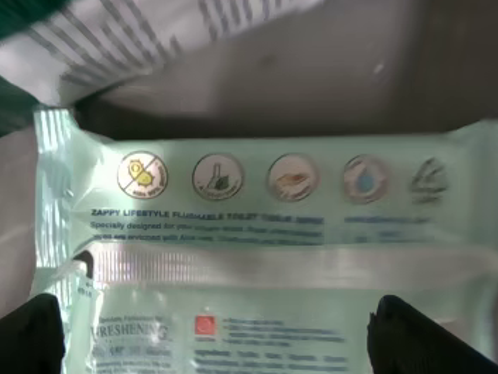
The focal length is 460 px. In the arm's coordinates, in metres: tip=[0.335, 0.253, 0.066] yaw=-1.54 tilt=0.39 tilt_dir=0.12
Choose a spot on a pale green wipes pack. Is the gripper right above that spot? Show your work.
Pale green wipes pack: at (203, 326)
Where the gripper would land: (212, 274)
Gap right in the image ≈ -0.001 m
Gap up in the image ≈ -0.014 m
Image right, in the arm's axes = (cos(yaw), sin(yaw)) = (cos(-1.54), sin(-1.54)) = (0.031, -1.000)
Image up, in the arm's axes = (-sin(yaw), cos(yaw)) = (1.000, 0.031)
Move = gap right × image right + gap up × image up = -0.001 × (0.031, -1.000) + (-0.014) × (1.000, 0.031) = (-0.014, 0.001) m
New position = tip + move = (0.335, 0.253) + (-0.014, 0.001) = (0.321, 0.254) m
Distance to move = √((-0.014)² + 0.001²) = 0.014 m
Lined up (within 0.02 m)? 0.014 < 0.02, so yes
